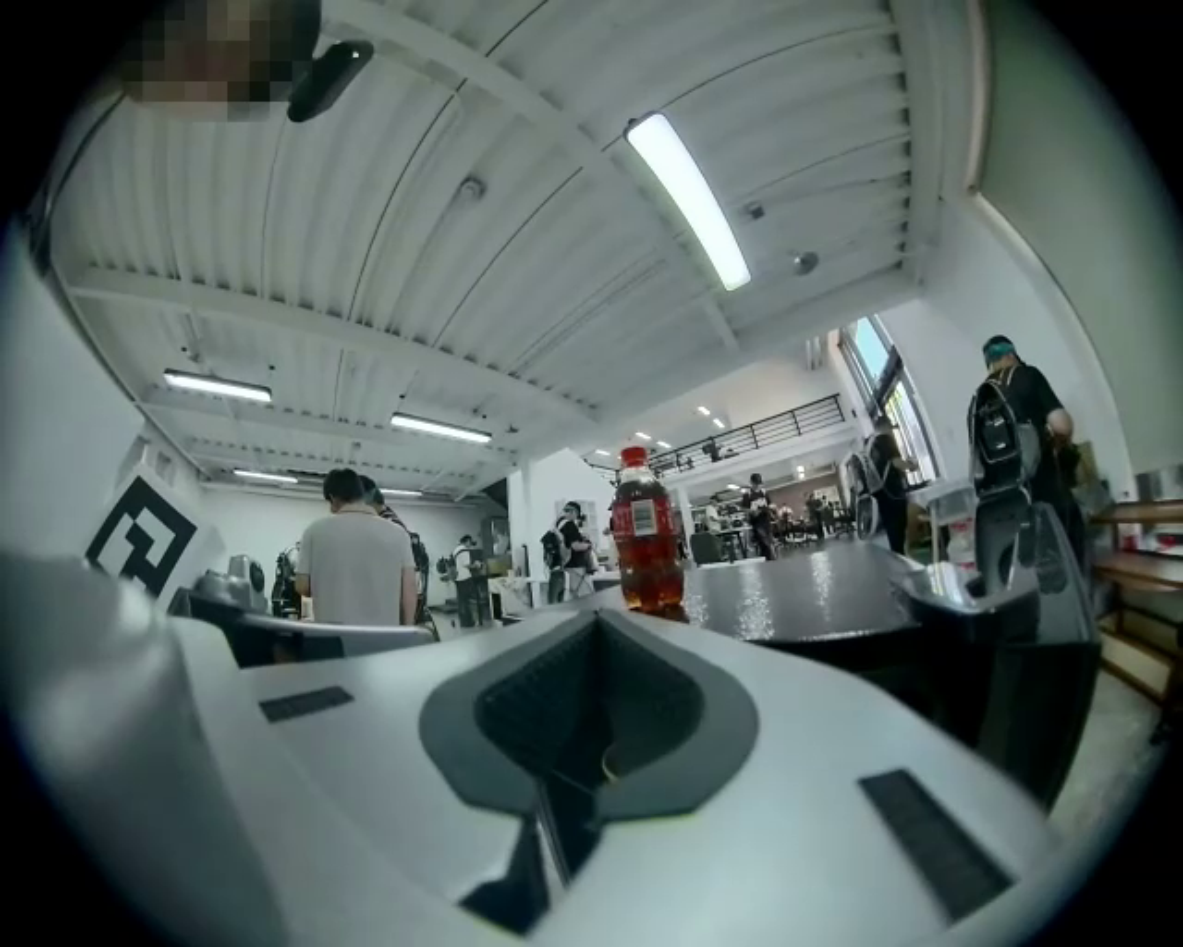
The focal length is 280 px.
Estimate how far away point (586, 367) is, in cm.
269.5
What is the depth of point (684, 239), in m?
1.41
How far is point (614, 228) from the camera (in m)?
1.36
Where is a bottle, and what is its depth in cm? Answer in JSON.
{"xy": [642, 515], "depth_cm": 25.3}
